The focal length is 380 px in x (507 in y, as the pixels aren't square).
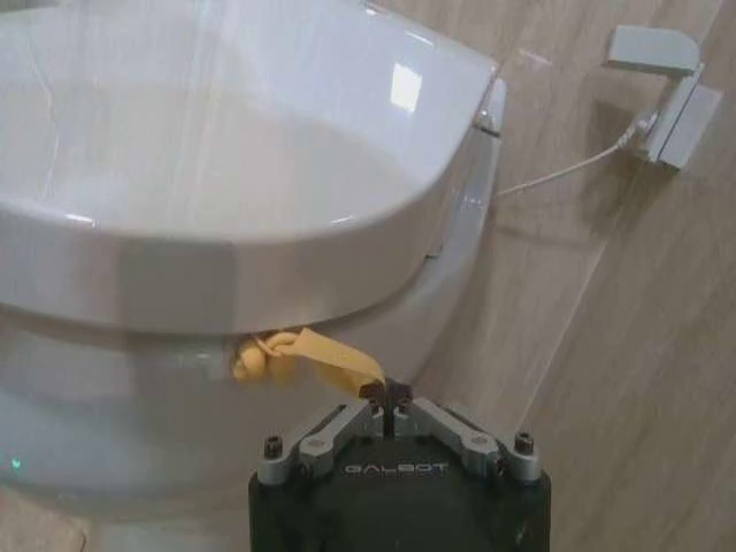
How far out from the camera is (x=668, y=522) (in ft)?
1.095

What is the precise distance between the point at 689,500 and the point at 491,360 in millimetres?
412

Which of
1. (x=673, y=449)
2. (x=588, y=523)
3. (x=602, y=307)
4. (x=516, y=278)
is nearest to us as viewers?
(x=673, y=449)

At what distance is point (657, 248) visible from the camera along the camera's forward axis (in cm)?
51.3

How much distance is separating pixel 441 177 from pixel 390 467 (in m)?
0.202

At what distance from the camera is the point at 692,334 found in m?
0.389

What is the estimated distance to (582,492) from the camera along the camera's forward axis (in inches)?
18.83

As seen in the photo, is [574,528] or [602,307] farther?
[602,307]

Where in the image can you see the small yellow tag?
(308, 353)

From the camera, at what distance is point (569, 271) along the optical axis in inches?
26.33

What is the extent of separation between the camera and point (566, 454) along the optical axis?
0.550 metres

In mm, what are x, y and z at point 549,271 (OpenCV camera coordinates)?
(325, -15, 680)

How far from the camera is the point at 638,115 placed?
0.578m

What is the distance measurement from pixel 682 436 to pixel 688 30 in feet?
1.716

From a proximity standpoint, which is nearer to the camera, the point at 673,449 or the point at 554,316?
the point at 673,449

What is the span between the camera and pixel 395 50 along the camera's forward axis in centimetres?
37.5

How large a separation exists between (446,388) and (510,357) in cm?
13.4

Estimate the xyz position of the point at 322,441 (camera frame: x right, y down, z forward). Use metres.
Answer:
(-0.017, 0.041, 0.127)
